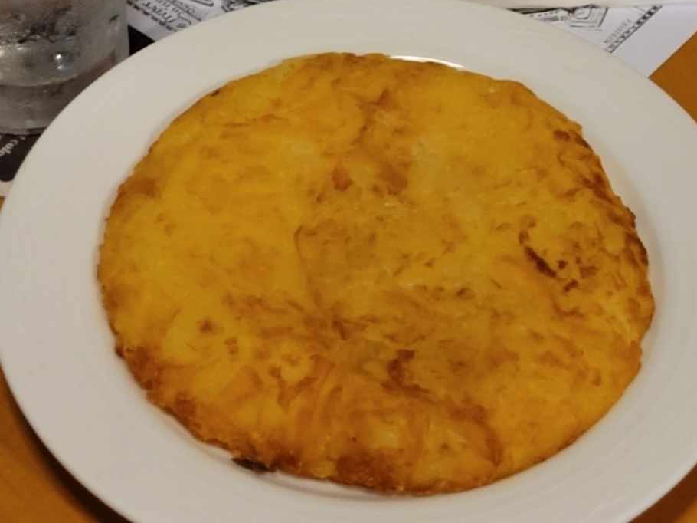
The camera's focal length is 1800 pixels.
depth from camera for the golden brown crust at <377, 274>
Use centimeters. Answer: 54.8cm
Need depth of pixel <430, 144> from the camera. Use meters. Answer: 0.582m
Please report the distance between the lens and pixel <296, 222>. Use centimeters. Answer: 55.8cm
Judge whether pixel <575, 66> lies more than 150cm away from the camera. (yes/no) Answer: no
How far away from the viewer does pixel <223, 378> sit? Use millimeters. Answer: 522mm
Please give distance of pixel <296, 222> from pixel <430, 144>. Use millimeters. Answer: 52mm
